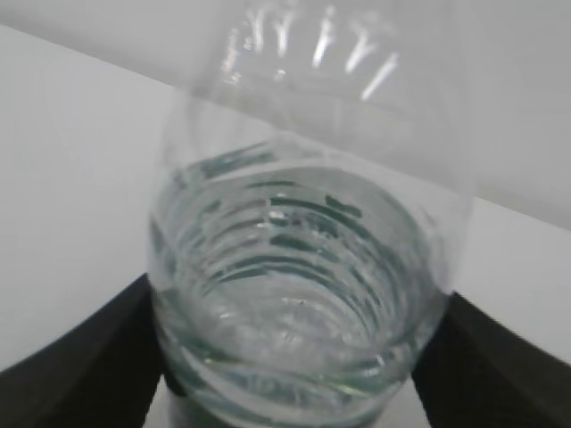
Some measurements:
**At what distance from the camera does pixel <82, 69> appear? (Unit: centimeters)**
33.7

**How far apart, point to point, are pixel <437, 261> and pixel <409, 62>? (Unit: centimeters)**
12.6

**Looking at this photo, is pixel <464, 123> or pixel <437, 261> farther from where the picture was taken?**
pixel <464, 123>

